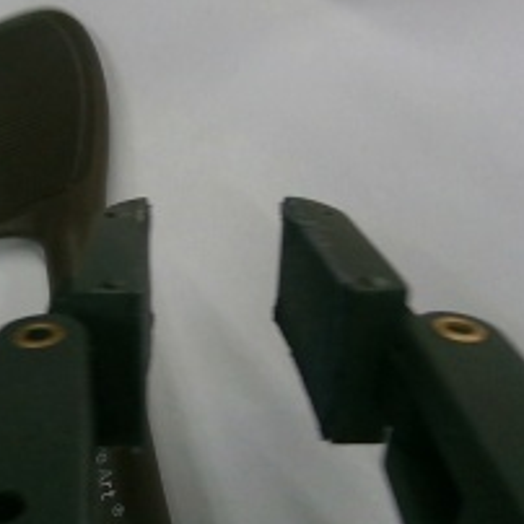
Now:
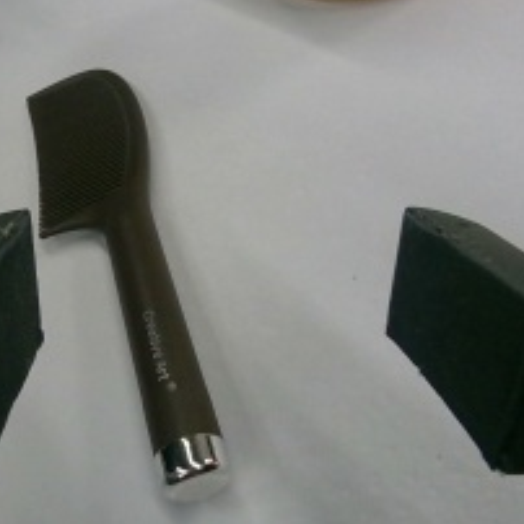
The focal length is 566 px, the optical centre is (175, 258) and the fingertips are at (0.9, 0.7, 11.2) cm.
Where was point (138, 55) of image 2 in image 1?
out of view
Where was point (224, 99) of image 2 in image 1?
[208, 66]
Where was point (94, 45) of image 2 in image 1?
out of view
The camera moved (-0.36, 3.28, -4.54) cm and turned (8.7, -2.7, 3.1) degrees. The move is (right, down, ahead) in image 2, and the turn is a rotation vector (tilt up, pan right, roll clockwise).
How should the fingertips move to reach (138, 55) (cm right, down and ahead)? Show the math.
Same point in image 1: out of view, so can't triangulate
Estimated depth ≈ 28.8 cm
Right of the camera = (x - centre x) · depth / focal length = (138 - 175) · 28.8 / 566 = -1.9 cm
Down from the camera = (y - centre y) · depth / focal length = (55 - 258) · 28.8 / 566 = -10.3 cm
From the fingertips = (right, down, depth) - fingertips = (-1.9, -10.3, 28.8) - (0.9, 0.7, 11.2) = (-2.8, -11.0, 17.6) cm
Between the fingers? no
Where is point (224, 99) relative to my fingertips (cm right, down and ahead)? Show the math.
Same point in image 1: (208, 66)
Lens distortion: small
Without the rotation = (208, 66) rotated by (-8.7, 2.7, -3.1) degrees = (225, 155)
Shift in y = 155 - 99 = 56 px
Pixels from centre = 155 - 258 = -103 px
Depth = (focal length · move down - pixels from centre · move ahead) / shift = (566 · 3.28 - (-103) · (-4.54)) / 56 = (1856.48 - 467.62) / 56 = 1388.86 / 56 = 24.8 cm
Right of the camera = (x - centre x) · depth / focal length = (224 - 175) · 24.8 / 566 = 2.1 cm
Down from the camera = (y - centre y) · depth / focal length = (99 - 258) · 24.8 / 566 = -7.0 cm
From the fingertips = (right, down, depth) - fingertips = (2.1, -7.0, 24.8) - (0.9, 0.7, 11.2) = (1.2, -7.7, 13.6) cm
Between the fingers? no
